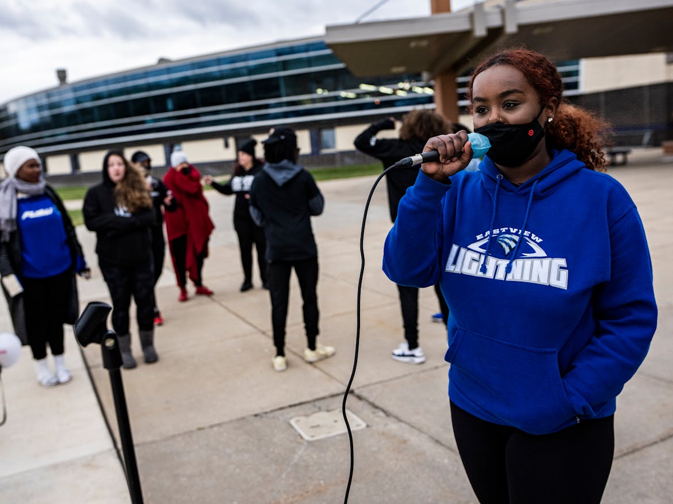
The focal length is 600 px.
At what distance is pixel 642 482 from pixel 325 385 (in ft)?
7.18

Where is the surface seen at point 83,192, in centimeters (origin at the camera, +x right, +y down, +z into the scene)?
(-1420, -332, 3313)

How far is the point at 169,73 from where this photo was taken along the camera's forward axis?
153ft

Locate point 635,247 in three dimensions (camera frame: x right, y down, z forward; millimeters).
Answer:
(759, -12, 1559)

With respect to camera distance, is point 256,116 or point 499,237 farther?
point 256,116

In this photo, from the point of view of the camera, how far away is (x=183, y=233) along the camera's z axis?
7.31m

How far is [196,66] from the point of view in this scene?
45681mm

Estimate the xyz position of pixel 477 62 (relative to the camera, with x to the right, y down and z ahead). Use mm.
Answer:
(465, -628, 2002)

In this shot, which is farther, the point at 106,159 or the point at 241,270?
the point at 241,270

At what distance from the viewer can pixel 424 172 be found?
63.3 inches

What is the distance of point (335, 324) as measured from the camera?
6.00 meters

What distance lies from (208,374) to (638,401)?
314 centimetres

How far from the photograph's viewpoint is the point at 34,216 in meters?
4.66

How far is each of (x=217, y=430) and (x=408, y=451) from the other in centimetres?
127

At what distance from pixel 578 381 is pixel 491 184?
0.58 meters

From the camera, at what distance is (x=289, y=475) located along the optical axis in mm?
3311

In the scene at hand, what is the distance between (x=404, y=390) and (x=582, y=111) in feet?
9.37

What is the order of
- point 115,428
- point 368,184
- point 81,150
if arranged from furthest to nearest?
point 81,150 → point 368,184 → point 115,428

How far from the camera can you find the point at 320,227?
12.5 metres

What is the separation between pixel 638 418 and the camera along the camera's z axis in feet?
12.0

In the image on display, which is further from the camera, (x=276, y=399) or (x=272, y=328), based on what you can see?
(x=272, y=328)

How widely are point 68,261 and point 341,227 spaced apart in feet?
25.6

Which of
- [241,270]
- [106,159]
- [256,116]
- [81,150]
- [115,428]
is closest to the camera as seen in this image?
[115,428]
